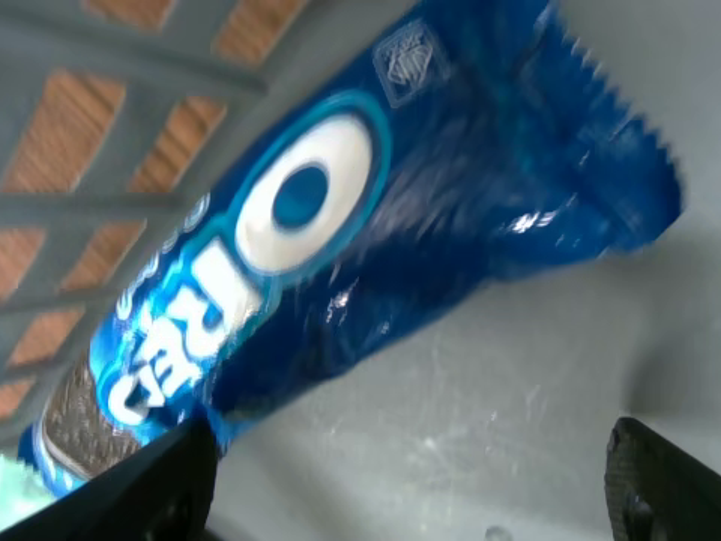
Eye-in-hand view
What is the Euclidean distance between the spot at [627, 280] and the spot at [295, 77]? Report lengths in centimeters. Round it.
8 cm
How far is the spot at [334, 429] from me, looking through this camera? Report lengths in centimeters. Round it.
14 cm
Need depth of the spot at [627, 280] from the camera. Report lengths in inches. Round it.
4 in
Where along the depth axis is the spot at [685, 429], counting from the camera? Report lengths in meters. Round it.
0.10 m
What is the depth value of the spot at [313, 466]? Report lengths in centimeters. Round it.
15 cm
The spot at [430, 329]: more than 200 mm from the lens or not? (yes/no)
no
